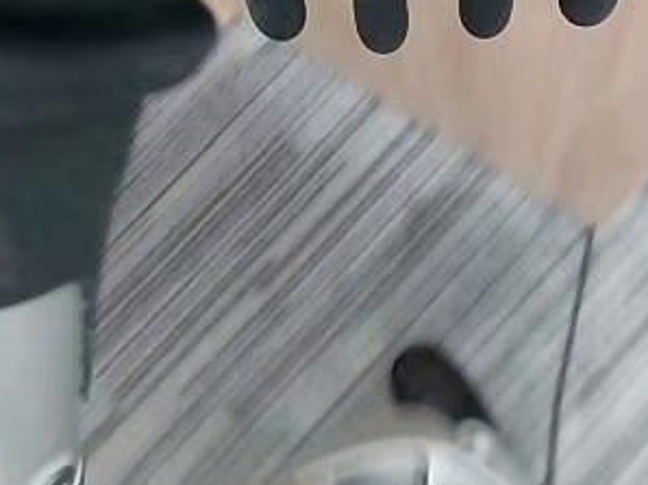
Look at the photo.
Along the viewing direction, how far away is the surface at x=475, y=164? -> 648 millimeters
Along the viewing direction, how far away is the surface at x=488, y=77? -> 415 millimeters
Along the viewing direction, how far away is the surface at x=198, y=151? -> 692 millimeters
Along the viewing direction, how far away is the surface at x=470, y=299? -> 634 millimeters
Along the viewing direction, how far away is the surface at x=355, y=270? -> 654 millimeters
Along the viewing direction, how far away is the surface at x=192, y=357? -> 670 millimeters
